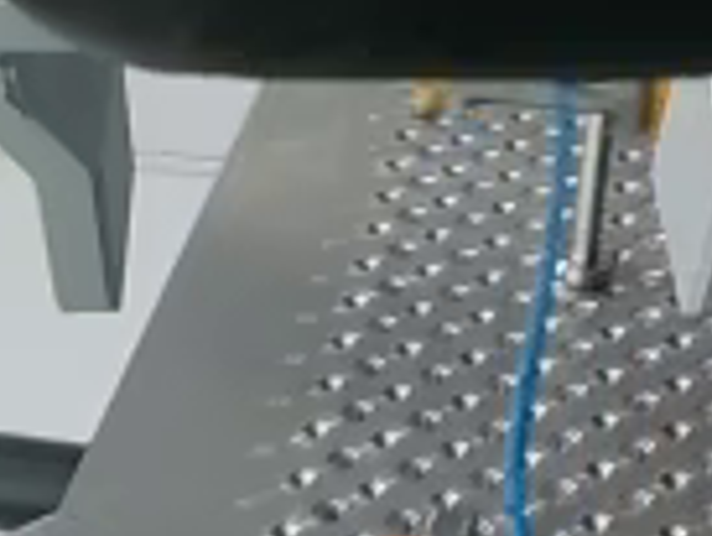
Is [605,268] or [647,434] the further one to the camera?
[605,268]

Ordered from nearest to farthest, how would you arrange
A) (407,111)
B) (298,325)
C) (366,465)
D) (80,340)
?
(366,465)
(298,325)
(407,111)
(80,340)

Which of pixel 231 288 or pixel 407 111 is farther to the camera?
pixel 407 111

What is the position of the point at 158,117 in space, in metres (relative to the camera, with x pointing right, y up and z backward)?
(-0.208, 0.158, -1.645)

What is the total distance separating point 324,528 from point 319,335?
3.11 inches

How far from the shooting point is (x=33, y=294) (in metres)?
1.566

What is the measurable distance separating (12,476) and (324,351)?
0.103 metres

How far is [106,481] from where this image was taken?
17.31 inches

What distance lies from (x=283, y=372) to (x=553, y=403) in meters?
0.080

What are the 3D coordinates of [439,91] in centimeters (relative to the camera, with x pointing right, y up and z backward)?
(3.1, 6.6, -58.9)

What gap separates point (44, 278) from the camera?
158.6 cm

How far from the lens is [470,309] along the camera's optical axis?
0.498m

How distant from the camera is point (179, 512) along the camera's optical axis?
0.431 metres

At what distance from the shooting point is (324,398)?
466mm

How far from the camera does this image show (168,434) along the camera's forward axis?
0.454m

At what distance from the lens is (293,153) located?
1.865 feet

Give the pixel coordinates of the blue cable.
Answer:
(532, 377)

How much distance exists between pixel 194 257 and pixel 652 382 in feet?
0.500
